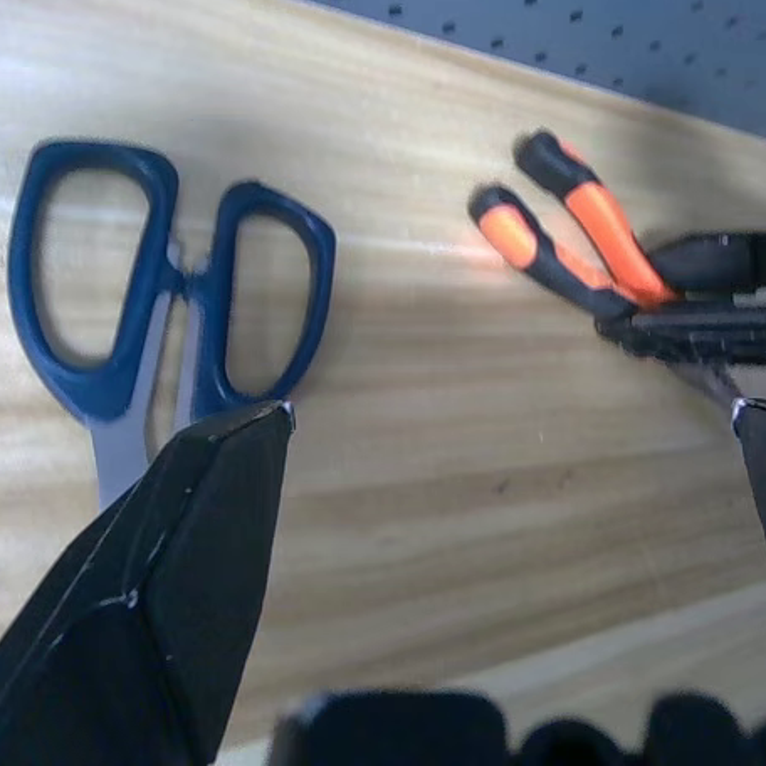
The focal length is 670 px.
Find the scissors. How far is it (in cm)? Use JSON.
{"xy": [110, 395], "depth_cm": 15.9}
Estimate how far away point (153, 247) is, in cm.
17.4
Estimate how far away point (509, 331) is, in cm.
24.0
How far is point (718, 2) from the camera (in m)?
0.278
